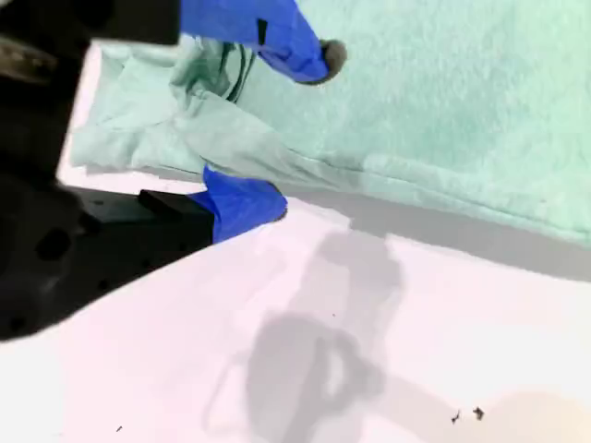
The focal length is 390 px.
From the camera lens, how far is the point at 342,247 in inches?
6.85

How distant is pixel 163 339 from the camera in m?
0.209

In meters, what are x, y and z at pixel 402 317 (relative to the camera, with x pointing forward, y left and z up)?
(0.152, -0.033, -0.044)

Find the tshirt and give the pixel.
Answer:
(443,101)

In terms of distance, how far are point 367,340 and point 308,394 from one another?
3.5cm

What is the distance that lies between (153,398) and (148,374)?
0.52 inches

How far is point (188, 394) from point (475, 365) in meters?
0.132

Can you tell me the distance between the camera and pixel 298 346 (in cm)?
17.0

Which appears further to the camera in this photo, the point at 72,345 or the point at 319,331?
the point at 72,345

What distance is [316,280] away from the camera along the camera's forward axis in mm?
175

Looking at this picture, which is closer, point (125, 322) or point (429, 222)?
point (429, 222)

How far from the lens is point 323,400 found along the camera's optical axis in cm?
15.8

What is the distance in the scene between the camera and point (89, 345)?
23.8 centimetres

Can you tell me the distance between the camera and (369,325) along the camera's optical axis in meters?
0.157

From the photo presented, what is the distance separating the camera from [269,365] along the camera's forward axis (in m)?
0.175

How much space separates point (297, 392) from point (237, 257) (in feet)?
0.245

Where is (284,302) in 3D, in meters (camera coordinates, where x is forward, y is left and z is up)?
(0.180, 0.014, -0.044)
